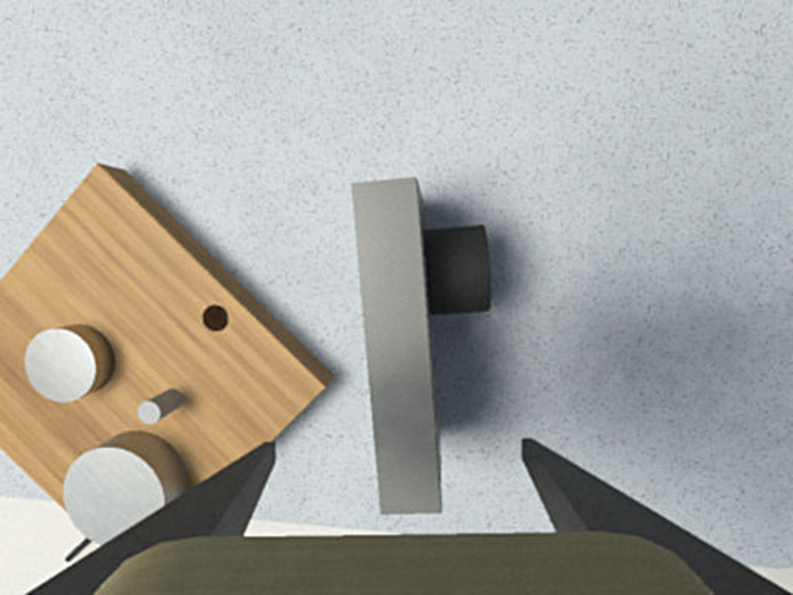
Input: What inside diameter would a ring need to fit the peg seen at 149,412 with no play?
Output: 11mm.
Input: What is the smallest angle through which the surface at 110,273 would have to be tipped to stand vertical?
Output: 90°.
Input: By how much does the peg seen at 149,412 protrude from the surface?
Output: 21mm.
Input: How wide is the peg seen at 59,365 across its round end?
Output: 37mm.
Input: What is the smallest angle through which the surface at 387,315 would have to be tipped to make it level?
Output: 0°.
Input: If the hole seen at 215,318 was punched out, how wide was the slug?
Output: 14mm.
